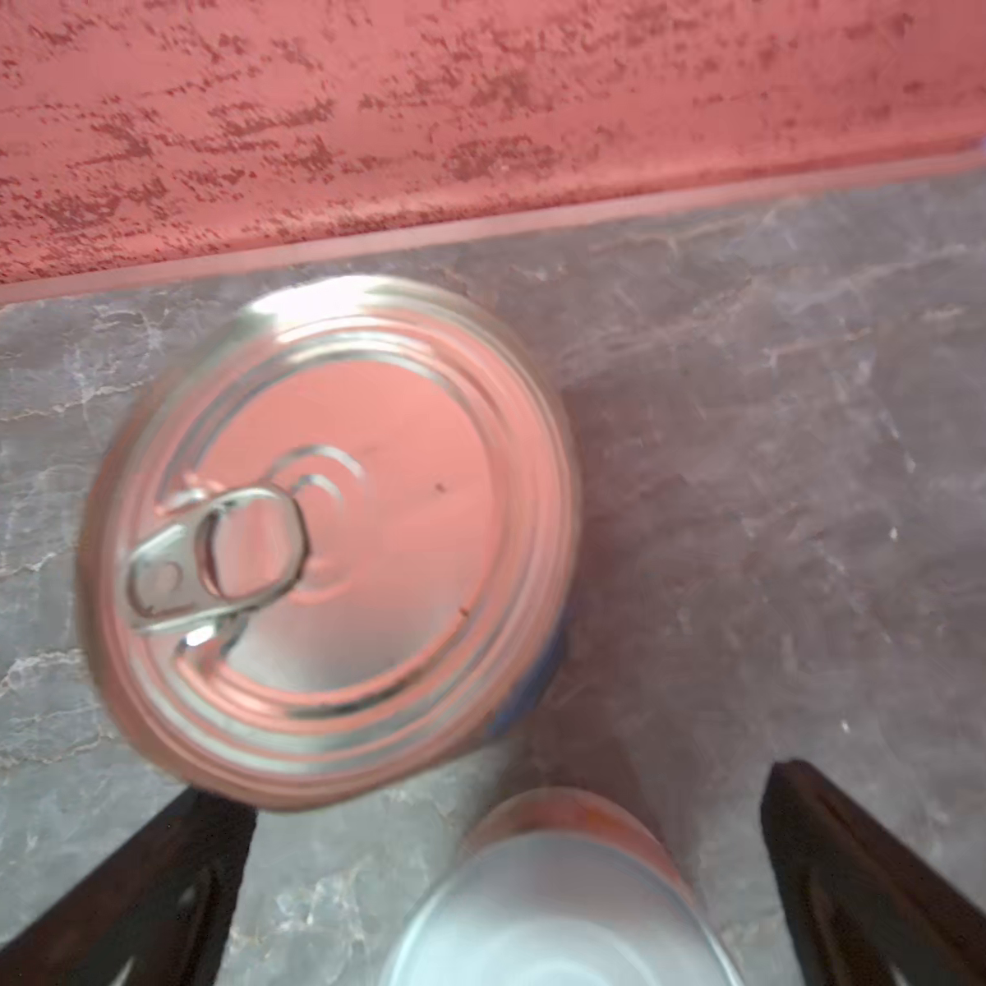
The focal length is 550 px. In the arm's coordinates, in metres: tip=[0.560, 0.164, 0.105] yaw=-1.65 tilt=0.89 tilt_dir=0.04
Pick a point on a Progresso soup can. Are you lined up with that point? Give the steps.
Progresso soup can: at (330, 532)
Spot straight below the gripper: (541, 775)
Gap right in the picture ≈ -0.026 m
Gap up in the picture ≈ 0.038 m
Picture right, in the arm's axes = (cos(yaw), sin(yaw)) = (cos(-1.65), sin(-1.65)) = (-0.079, -0.997)
Picture up, in the arm's axes = (-sin(yaw), cos(yaw)) = (0.997, -0.079)
Move = gap right * picture right + gap up * picture up = -0.026 * (-0.079, -0.997) + 0.038 * (0.997, -0.079) = (0.040, 0.023) m
New position = tip + move = (0.560, 0.164) + (0.040, 0.023) = (0.600, 0.187) m
Distance to move = sqrt(0.040^2 + 0.023^2) = 0.046 m
Lined up (within 0.02 m)? 0.046 >= 0.02, so no
